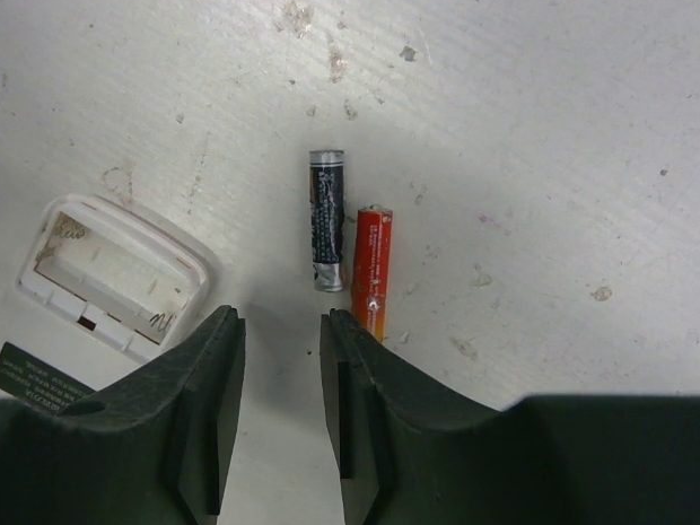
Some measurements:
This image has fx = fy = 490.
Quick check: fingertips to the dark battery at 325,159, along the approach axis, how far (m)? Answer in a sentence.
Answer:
Measured along the approach axis, the fingertips are short of the dark battery at 325,159 by 0.03 metres.
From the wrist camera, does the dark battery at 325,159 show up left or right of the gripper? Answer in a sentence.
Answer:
The dark battery at 325,159 is positioned to the gripper's right.
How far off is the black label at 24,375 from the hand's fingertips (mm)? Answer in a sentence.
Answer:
From the end effector fingertips to the black label at 24,375 it is 84 millimetres.
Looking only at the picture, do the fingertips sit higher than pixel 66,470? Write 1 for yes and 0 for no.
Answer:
1.
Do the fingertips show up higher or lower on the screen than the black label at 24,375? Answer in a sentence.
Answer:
The fingertips are higher in the picture.
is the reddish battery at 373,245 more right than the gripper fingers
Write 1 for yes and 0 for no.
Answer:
1
